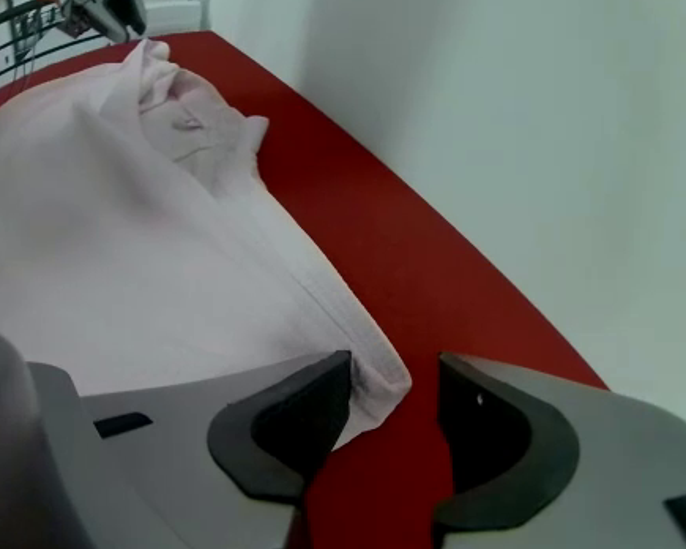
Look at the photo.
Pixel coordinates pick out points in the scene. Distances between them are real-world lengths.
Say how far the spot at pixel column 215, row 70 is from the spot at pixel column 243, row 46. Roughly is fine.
15 centimeters
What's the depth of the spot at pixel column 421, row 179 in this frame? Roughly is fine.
22 centimeters
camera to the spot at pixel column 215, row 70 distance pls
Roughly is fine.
31 centimeters
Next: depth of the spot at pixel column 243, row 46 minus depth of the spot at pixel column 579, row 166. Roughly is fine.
26 centimeters
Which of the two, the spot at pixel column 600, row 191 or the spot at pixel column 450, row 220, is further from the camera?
the spot at pixel column 450, row 220
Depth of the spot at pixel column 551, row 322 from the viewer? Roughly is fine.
17 centimeters
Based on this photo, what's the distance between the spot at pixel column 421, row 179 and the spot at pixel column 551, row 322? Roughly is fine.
19 centimeters
